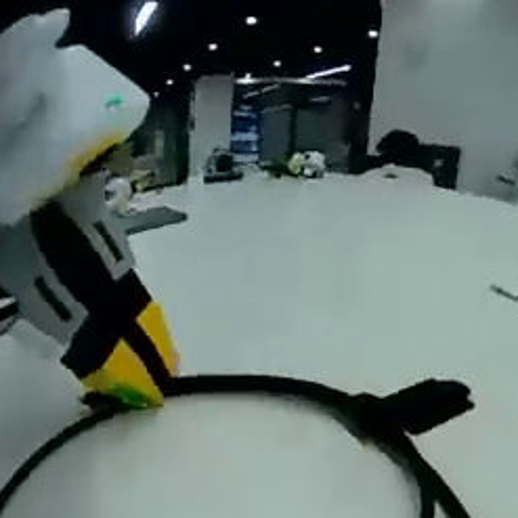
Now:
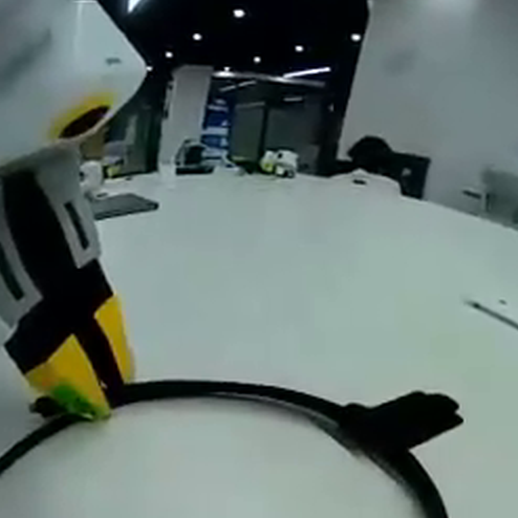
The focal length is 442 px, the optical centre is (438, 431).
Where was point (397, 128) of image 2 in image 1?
[422, 121]
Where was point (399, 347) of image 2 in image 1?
[417, 337]
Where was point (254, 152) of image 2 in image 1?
[283, 154]
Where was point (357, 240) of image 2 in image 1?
[383, 234]
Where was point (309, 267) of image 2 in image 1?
[333, 265]
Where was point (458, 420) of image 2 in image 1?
[469, 405]
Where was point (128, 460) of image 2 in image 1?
[153, 458]
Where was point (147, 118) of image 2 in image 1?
[173, 130]
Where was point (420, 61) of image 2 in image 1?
[439, 52]
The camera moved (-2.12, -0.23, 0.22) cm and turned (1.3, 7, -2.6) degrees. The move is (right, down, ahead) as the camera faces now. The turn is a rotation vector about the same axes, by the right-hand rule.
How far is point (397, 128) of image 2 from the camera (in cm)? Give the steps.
Same point in image 1: (422, 121)
Lens distortion: too large to triangulate
Estimated depth ≈ 255.7 cm
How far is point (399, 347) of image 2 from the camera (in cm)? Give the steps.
Same point in image 1: (417, 337)
Lens distortion: small
Without the rotation = (417, 337) rotated by (-1.3, -7, 2.6) degrees = (367, 344)
Disparity in x = 367 - 399 = -32 px
Pixels from centre = 367 - 438 = -71 px
Depth = (focal length · move right - pixels from centre · move ahead) / disparity = (442 · (-2.12) - (-71) · 0.22) / (-32) = (-937.04 - (-15.62)) / (-32) = -921.42 / (-32) = 28.8 cm
